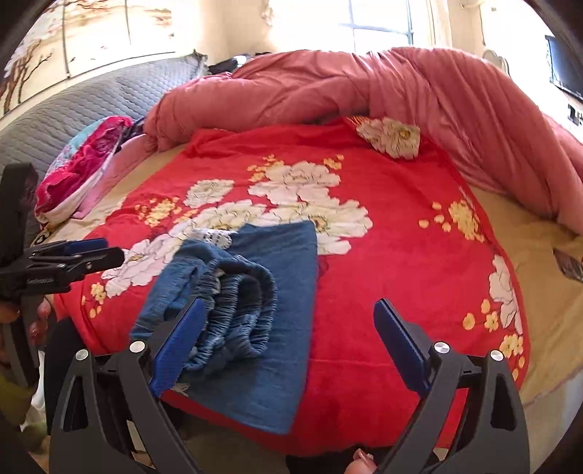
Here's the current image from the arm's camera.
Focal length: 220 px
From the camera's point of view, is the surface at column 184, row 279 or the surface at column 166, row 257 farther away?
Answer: the surface at column 166, row 257
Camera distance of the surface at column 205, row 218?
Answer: roughly 0.373m
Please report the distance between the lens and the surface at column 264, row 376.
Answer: roughly 0.167m
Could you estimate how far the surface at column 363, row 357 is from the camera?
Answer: roughly 0.172m
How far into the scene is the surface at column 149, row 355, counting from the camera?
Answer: roughly 0.063m
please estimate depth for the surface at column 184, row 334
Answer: roughly 0.084m
